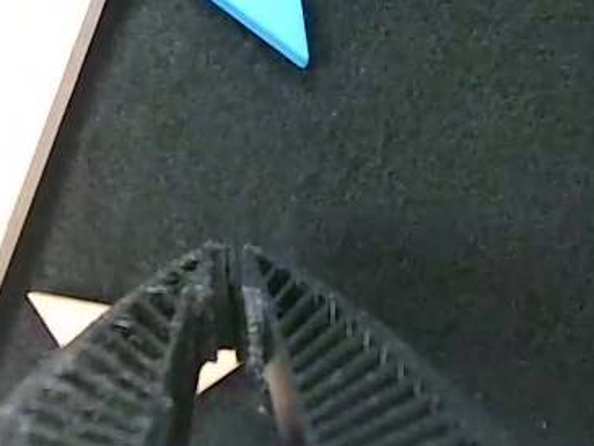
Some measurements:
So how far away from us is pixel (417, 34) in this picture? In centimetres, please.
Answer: ~15.8 centimetres
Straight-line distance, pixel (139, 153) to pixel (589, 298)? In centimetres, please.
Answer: ~10.0 centimetres
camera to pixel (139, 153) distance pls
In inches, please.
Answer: ~6.0 inches
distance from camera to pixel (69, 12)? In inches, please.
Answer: ~5.8 inches
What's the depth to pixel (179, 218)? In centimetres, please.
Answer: ~15.3 centimetres
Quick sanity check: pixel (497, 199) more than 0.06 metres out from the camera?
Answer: Yep
